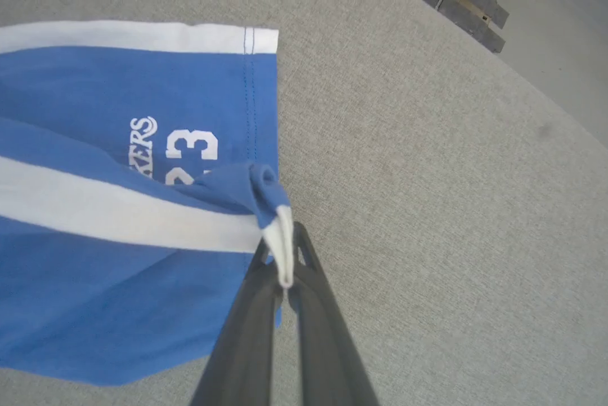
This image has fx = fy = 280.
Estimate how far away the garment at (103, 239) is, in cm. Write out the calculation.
Actual span: about 21.2 cm
Edges: (103, 21), (103, 384)
Apparent span = 384 - 21 = 363 px
Distance = focal length * actual span / apparent span = 280 * 21.2 / 363 = 16.4 cm
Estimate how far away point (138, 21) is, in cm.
17.1
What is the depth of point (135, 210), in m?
0.108
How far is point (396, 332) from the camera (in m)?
0.179
